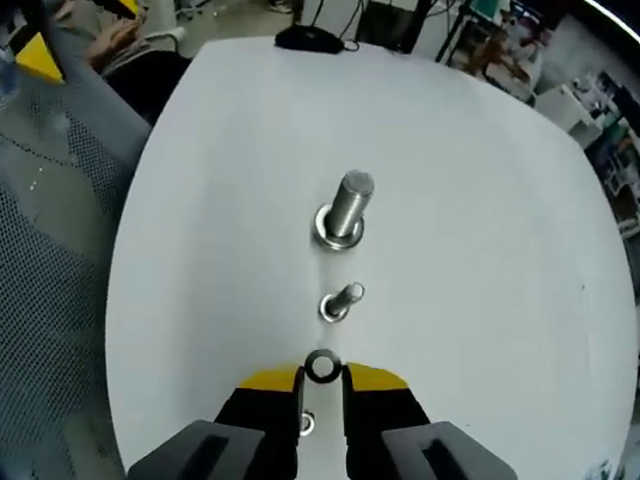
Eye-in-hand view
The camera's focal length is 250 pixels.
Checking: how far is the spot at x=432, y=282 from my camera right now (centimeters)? 19.4 cm
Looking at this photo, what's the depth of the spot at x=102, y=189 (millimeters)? 177 mm
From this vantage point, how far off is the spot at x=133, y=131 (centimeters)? 20.3 cm
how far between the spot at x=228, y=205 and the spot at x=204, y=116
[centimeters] 12.9 cm
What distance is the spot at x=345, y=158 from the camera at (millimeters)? 232 mm
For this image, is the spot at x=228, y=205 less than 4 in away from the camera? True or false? False
